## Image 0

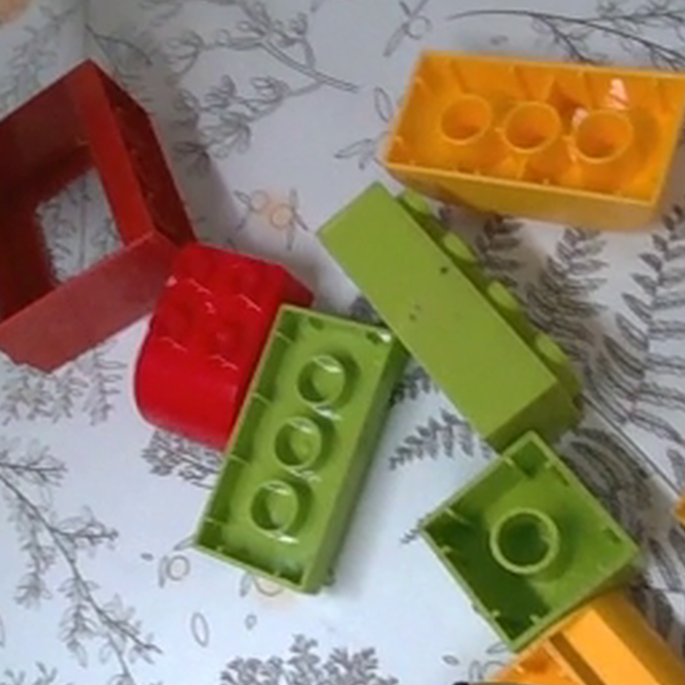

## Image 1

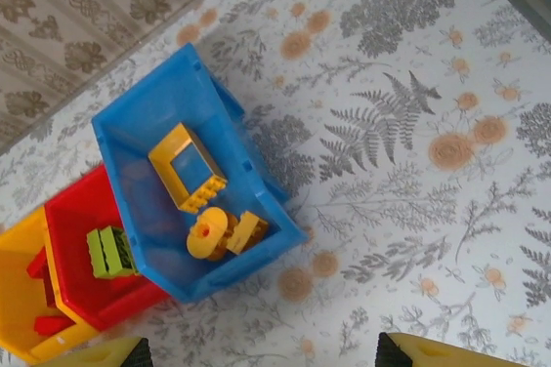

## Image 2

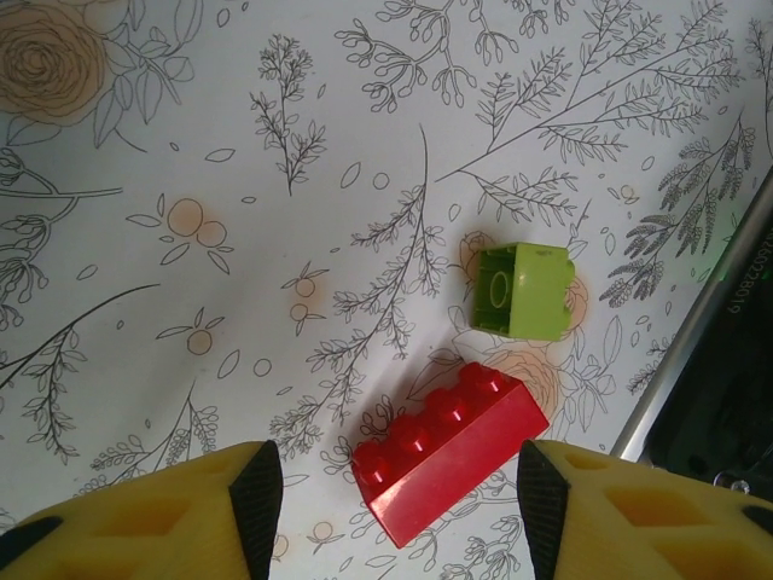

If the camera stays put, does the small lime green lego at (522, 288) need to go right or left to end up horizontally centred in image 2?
left
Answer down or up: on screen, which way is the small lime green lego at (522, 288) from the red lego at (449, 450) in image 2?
up
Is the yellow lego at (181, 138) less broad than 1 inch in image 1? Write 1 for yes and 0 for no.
0
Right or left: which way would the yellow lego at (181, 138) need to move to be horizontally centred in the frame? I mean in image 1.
right
